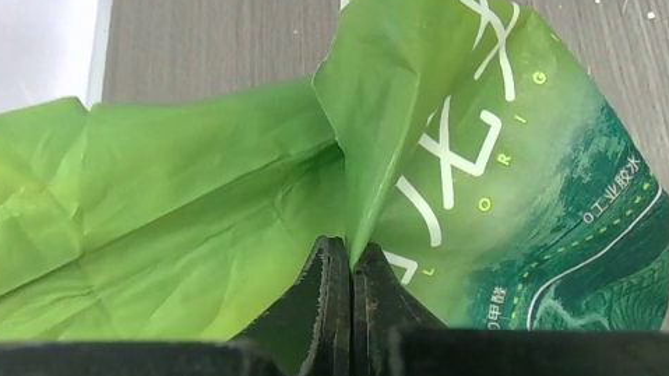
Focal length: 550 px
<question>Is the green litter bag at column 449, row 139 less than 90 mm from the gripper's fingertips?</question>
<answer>Yep.</answer>
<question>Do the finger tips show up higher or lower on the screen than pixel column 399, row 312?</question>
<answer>Higher.</answer>
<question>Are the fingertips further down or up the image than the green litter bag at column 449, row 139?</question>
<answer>Down.</answer>
